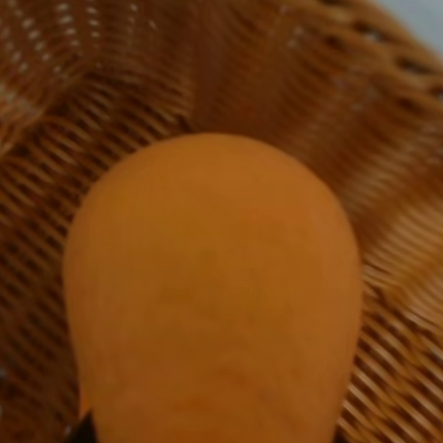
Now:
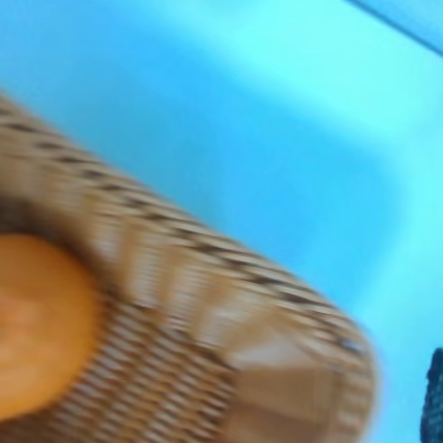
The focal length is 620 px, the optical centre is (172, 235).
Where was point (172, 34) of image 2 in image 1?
out of view
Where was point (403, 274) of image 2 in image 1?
out of view
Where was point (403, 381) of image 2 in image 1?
out of view
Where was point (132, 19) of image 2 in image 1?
out of view
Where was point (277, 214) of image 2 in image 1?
out of view
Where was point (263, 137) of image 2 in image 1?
out of view
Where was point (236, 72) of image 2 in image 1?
out of view
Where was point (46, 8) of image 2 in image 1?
out of view
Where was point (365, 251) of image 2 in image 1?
out of view
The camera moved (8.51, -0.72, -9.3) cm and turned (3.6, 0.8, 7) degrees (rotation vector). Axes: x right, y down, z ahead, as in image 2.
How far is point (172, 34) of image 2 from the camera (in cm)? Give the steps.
In image 1: out of view, so can't triangulate
Estimated depth ≈ 34.8 cm
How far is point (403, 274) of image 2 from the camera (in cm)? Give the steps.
In image 1: out of view, so can't triangulate
Estimated depth ≈ 33.1 cm
